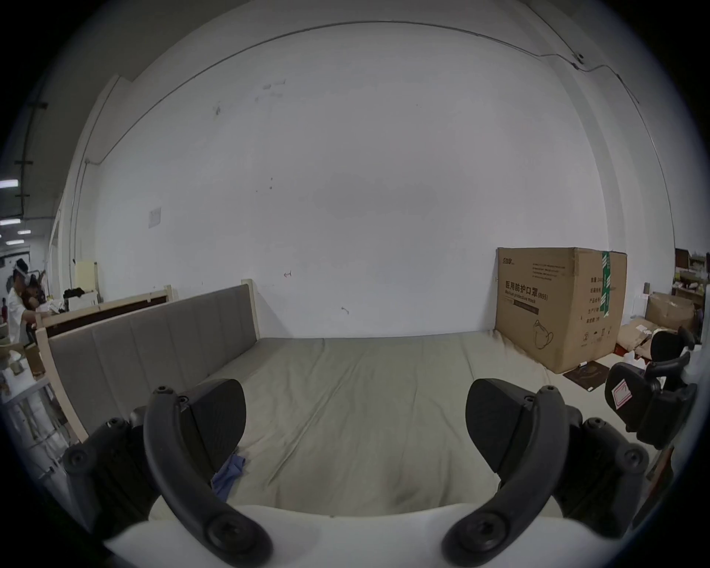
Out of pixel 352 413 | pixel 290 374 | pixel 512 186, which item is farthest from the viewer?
pixel 512 186

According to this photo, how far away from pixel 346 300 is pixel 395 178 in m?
0.751

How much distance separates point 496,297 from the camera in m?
1.098

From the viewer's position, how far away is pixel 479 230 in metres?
1.063

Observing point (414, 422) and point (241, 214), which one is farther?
point (241, 214)

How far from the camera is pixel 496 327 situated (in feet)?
3.567

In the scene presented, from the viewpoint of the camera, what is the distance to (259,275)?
1220 millimetres

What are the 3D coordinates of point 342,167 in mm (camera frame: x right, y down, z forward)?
(-70, -677, 1094)

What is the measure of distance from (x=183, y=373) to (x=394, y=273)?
3.700 feet

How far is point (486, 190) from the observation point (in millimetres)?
1020

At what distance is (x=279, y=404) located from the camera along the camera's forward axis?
1.958ft

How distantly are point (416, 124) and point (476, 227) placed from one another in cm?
73.2

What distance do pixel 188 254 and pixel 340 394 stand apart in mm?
1473

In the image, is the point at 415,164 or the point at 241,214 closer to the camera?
the point at 415,164

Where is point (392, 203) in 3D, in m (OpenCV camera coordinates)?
(0.204, -0.448, 1.098)

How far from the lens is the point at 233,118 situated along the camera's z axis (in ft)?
3.616

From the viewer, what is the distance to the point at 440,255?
3.635ft

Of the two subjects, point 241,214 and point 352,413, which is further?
point 241,214

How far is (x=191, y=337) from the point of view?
68.3cm

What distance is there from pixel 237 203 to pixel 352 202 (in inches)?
29.77

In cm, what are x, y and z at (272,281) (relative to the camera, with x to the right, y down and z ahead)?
(-50.3, -1.8, 121.7)

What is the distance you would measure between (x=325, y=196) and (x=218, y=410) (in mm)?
1204

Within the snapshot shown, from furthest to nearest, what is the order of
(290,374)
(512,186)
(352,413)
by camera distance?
1. (512,186)
2. (290,374)
3. (352,413)
